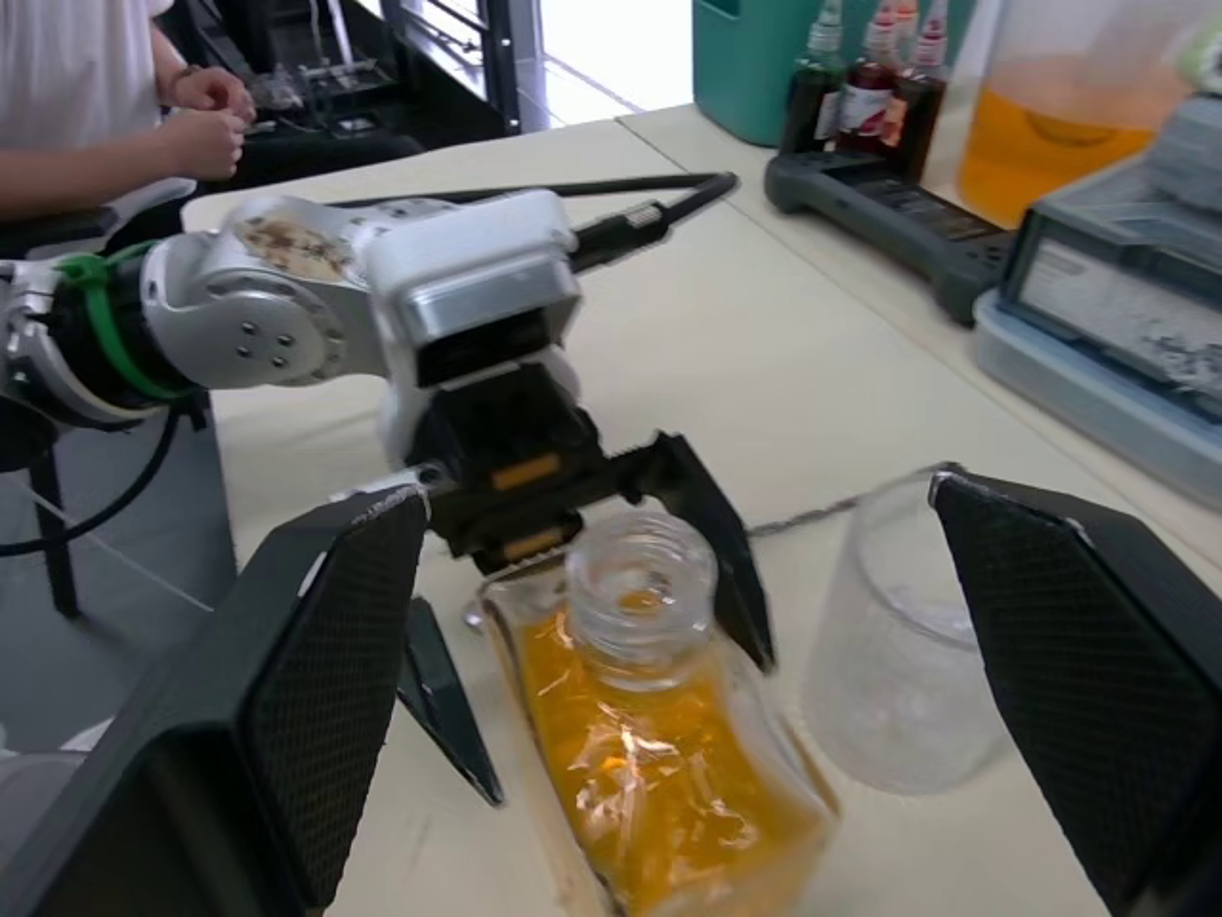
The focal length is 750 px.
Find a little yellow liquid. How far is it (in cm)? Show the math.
Position in the image: (673, 812)
Endpoints: (573, 829), (728, 718)
Apparent size = sqrt((728 - 573)^2 + (829 - 718)^2) = 191 px
True size: about 4.0 cm
Depth = focal length * true size / apparent size = 750 * 4.0 / 191 = 15.7 cm
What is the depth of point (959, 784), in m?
0.265
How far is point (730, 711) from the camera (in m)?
0.166
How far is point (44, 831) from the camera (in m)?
0.049
